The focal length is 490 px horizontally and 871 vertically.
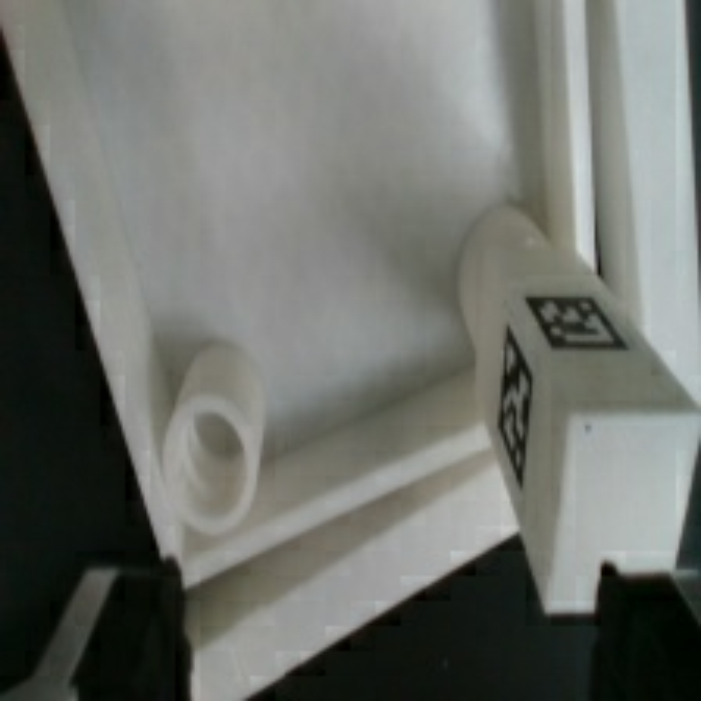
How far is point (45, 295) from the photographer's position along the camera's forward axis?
0.19 metres

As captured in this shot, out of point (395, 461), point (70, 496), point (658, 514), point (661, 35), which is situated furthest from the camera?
point (70, 496)

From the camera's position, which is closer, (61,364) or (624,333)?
(624,333)

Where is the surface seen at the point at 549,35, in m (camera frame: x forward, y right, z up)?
(0.171, 0.067, 0.060)

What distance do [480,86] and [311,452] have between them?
105 millimetres

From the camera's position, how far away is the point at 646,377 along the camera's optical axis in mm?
113

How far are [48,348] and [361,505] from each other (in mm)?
129

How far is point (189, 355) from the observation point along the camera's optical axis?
0.20m

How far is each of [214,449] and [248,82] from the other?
8.2 centimetres

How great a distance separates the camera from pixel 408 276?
19.6cm

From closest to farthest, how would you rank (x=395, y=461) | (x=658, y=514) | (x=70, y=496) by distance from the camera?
(x=658, y=514), (x=395, y=461), (x=70, y=496)

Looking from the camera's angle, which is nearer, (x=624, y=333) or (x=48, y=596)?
(x=624, y=333)

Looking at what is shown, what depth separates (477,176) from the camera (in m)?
0.19

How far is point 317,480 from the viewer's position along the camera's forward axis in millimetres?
197

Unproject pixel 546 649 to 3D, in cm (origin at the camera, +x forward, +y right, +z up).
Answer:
(24.4, 9.4, -8.4)

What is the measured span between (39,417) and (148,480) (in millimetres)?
58

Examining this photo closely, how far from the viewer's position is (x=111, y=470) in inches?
8.27

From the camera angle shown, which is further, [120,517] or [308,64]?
[120,517]

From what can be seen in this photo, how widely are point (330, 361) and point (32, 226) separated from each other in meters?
0.12

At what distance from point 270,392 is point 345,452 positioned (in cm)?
3.4

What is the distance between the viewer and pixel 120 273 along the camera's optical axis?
177 millimetres

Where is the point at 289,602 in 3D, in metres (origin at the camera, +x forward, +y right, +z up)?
(0.199, -0.027, -0.058)

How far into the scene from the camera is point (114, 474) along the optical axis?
0.21m
